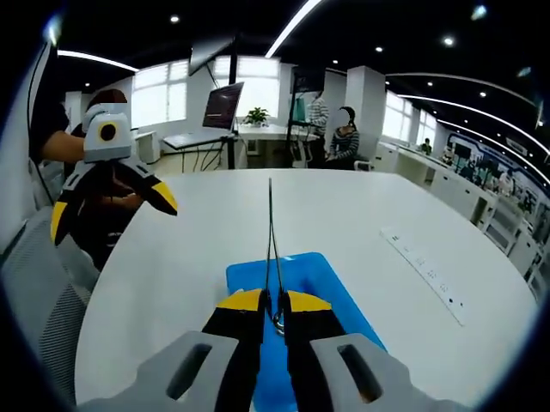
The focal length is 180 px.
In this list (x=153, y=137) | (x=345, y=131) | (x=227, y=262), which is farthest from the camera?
(x=153, y=137)

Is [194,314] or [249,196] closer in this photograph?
[194,314]

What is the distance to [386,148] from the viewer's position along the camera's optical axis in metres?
2.593

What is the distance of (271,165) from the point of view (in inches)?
119.26

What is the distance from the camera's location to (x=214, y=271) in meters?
0.250

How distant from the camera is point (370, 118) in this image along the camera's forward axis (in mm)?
3364

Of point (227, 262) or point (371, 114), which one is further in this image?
point (371, 114)

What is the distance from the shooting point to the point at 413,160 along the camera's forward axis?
2.329m

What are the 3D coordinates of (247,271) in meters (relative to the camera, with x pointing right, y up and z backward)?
(-0.033, -0.073, -0.201)

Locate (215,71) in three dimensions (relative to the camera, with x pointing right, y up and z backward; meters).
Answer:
(-1.400, 3.180, -3.119)

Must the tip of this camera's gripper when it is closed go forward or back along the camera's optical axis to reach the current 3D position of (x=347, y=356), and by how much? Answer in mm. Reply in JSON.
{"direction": "back", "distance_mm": 79}

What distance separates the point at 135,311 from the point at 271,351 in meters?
0.184

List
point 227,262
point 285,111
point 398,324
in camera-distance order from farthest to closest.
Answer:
point 285,111 > point 227,262 > point 398,324

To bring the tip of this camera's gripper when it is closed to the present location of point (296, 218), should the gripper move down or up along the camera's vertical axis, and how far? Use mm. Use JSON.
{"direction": "up", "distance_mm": 42}

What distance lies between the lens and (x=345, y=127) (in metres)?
1.916

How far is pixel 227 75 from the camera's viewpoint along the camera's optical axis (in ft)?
10.549

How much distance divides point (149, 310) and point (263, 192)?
0.403 metres

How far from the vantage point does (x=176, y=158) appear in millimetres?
3633

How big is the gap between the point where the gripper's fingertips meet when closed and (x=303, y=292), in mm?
120

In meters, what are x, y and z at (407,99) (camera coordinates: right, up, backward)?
(4.007, 3.362, -3.646)

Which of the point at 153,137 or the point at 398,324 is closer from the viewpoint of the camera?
the point at 398,324

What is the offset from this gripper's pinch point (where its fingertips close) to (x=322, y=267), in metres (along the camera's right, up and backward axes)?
(0.054, -0.011, -0.089)

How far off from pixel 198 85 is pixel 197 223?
439.8 cm

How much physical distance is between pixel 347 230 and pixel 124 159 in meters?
0.427

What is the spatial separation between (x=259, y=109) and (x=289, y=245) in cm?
309.7

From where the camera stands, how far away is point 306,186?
567 millimetres

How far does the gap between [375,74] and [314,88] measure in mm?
3024
